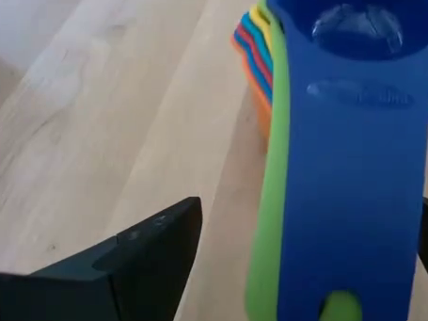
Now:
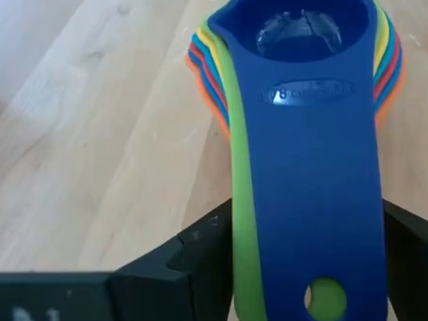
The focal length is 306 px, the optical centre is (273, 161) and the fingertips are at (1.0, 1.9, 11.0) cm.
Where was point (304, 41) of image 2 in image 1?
[362, 38]
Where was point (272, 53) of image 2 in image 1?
[327, 45]
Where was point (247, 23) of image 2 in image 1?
[306, 9]
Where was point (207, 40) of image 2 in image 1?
[261, 21]
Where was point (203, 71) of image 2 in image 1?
[251, 53]
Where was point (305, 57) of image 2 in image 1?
[363, 56]
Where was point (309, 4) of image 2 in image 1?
[375, 0]
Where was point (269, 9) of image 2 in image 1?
out of view
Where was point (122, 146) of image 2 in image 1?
[147, 125]
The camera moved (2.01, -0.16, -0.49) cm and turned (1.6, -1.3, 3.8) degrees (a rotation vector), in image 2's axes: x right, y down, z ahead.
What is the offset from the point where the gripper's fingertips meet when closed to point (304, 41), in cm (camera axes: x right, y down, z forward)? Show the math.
In image 1: (362, 38)
Lens distortion: small
With the camera's turn undone = (362, 38) rotated by (-1.6, 1.3, -3.8) degrees = (360, 41)
Parallax in x = 360 − 304 = 56 px
Pixels from centre = 360 − 273 = 87 px
Depth = (focal length × move right − pixels from centre × move ahead) / parallax = (306 × 2.01 − 87 × (-0.49)) / 56 = (615.06 − (-42.63)) / 56 = 657.69 / 56 = 11.7 cm
Right of the camera = (x − centre x) × depth / focal length = (304 − 273) × 11.7 / 306 = 1.2 cm
Down from the camera = (y − centre y) × depth / focal length = (41 − 161) × 11.7 / 306 = -4.6 cm
From the fingertips = (right, down, depth) − fingertips = (1.2, -4.6, 11.7) − (1.0, 1.9, 11.0) = (0.2, -6.5, 0.7) cm
Would the fingertips close on that exact spot? no
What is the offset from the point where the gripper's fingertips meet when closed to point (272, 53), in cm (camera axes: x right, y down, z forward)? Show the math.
In image 1: (327, 45)
Lens distortion: small
With the camera's turn undone = (327, 45) rotated by (-1.6, 1.3, -3.8) degrees = (326, 51)
Parallax in x = 326 − 272 = 54 px
Pixels from centre = 326 − 273 = 53 px
Depth = (focal length × move right − pixels from centre × move ahead) / parallax = (306 × 2.01 − 53 × (-0.49)) / 54 = (615.06 − (-25.97)) / 54 = 641.03 / 54 = 11.9 cm
Right of the camera = (x − centre x) × depth / focal length = (272 − 273) × 11.9 / 306 = 0.0 cm
Down from the camera = (y − centre y) × depth / focal length = (53 − 161) × 11.9 / 306 = -4.2 cm
From the fingertips = (right, down, depth) − fingertips = (0.0, -4.2, 11.9) − (1.0, 1.9, 11.0) = (-1.0, -6.1, 0.9) cm
Would the fingertips close on that exact spot? no
